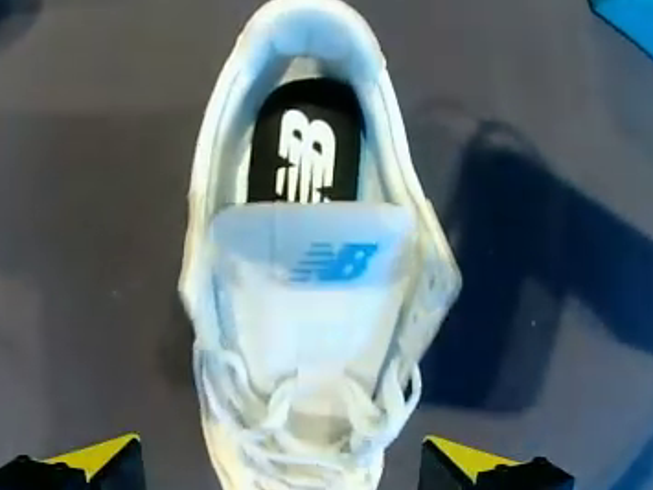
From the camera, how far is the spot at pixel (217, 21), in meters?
0.232 m.
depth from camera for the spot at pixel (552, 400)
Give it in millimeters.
254 mm.
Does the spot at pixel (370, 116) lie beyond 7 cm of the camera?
Yes.
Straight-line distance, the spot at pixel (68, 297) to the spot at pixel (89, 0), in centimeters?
23.4 cm.
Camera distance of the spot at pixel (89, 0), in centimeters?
22.0 cm.
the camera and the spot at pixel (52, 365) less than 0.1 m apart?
No.
